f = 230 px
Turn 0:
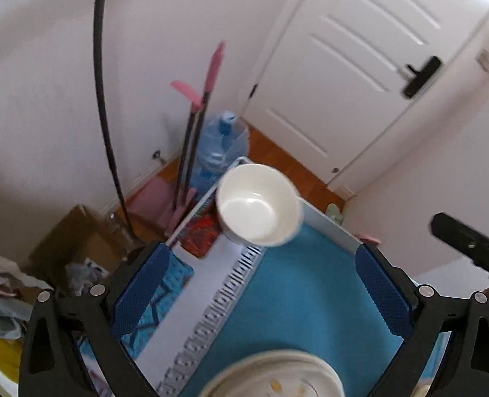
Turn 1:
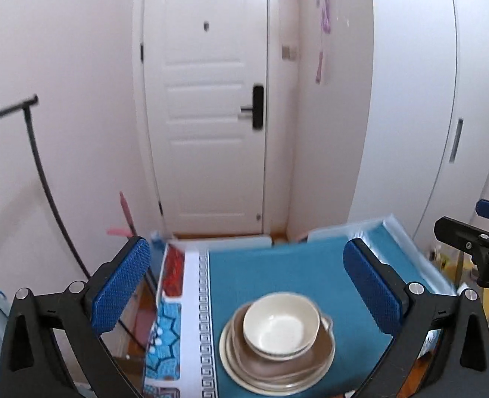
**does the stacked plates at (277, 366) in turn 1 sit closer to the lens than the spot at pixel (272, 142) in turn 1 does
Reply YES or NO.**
YES

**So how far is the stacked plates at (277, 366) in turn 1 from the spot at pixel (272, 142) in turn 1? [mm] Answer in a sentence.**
Measured in 3D, the distance from the stacked plates at (277, 366) in turn 1 to the spot at pixel (272, 142) in turn 1 is 1328 millimetres.

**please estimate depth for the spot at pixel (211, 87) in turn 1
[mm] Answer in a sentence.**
The camera sees the spot at pixel (211, 87) in turn 1 at a depth of 1248 millimetres.

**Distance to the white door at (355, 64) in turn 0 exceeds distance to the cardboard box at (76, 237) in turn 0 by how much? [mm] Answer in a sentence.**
The white door at (355, 64) in turn 0 is farther from the camera than the cardboard box at (76, 237) in turn 0 by 140 millimetres.

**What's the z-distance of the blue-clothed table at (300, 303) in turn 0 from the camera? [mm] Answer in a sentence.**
The blue-clothed table at (300, 303) in turn 0 appears at a camera distance of 279 millimetres.

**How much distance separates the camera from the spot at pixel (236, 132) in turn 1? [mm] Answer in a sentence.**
The camera is separated from the spot at pixel (236, 132) in turn 1 by 1391 millimetres.

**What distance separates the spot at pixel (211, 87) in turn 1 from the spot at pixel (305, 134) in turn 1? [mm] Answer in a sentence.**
Going straight from the spot at pixel (211, 87) in turn 1 to the spot at pixel (305, 134) in turn 1 covers 623 millimetres.

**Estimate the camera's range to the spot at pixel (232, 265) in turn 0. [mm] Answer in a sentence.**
Measured from the camera, the spot at pixel (232, 265) in turn 0 is 277 millimetres away.

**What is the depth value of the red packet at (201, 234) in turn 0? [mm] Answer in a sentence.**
Looking through the camera, the red packet at (201, 234) in turn 0 is about 281 millimetres away.

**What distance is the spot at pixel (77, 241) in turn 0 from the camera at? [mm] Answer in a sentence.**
In camera coordinates, the spot at pixel (77, 241) in turn 0 has a depth of 776 millimetres.

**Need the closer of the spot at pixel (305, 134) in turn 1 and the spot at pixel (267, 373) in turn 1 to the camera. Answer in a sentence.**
Between the spot at pixel (305, 134) in turn 1 and the spot at pixel (267, 373) in turn 1, the one more in the foreground is the spot at pixel (267, 373) in turn 1.

